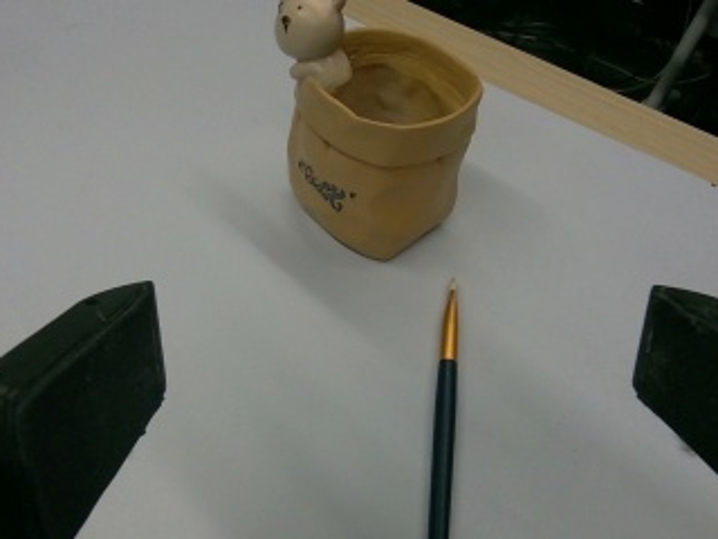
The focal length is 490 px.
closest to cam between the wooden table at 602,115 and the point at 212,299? point at 212,299
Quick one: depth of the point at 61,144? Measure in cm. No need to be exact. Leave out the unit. 28
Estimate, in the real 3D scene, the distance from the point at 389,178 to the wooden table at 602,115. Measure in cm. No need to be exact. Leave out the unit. 25
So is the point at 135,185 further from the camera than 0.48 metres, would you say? Nope
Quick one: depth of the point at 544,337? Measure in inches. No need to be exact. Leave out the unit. 8
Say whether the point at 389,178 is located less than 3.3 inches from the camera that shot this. Nope
